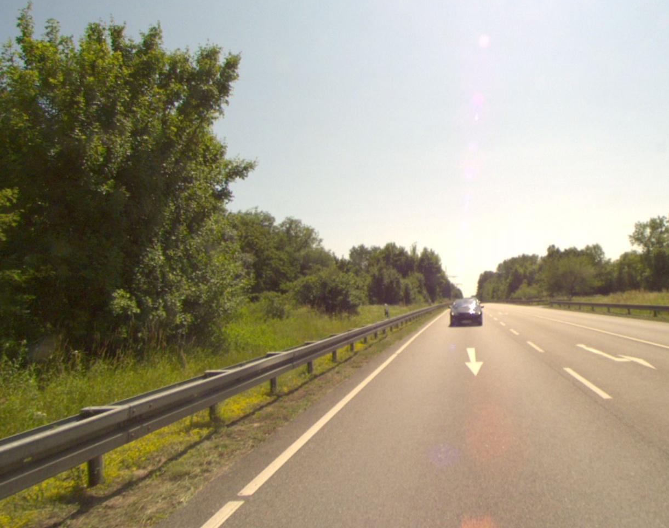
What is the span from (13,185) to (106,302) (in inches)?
87.7

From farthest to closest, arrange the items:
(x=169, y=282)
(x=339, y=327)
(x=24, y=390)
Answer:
1. (x=339, y=327)
2. (x=169, y=282)
3. (x=24, y=390)

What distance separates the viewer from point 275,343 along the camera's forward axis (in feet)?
53.8

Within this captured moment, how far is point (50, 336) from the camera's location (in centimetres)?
1013

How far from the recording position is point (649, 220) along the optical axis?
69.9 metres

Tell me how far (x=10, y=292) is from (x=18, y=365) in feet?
4.52

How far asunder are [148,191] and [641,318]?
2343 centimetres

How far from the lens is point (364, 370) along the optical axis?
37.9 feet

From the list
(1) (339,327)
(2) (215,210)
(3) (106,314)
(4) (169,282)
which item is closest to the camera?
(3) (106,314)

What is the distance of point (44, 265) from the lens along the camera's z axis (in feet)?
32.2

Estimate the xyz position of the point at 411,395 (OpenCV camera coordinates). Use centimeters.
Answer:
(136, 224, 828)

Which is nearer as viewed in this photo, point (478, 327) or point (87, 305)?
point (87, 305)

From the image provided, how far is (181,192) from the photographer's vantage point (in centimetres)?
1380

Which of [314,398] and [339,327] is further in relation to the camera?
[339,327]

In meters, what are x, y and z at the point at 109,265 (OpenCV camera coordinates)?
(-3.70, 0.08, 10.03)

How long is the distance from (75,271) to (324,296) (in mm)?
17614

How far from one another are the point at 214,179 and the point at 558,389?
996cm

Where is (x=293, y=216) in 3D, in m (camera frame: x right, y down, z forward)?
(-4.72, -6.74, 78.61)

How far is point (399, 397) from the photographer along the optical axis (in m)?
8.14

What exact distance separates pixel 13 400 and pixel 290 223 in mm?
71247

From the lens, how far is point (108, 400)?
8.30 meters

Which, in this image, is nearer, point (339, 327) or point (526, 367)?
point (526, 367)

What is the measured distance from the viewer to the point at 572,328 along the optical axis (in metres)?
19.7
